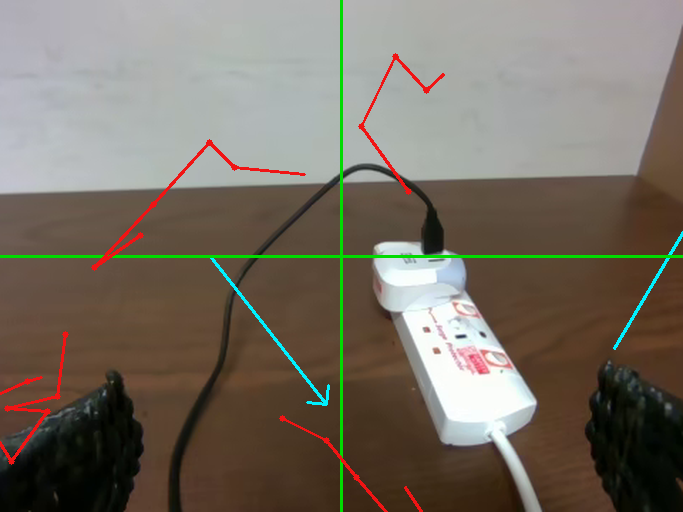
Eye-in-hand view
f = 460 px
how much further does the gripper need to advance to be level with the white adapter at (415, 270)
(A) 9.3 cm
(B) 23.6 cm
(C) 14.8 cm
(B)
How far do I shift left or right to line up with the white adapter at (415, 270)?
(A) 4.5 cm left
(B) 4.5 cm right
(B)
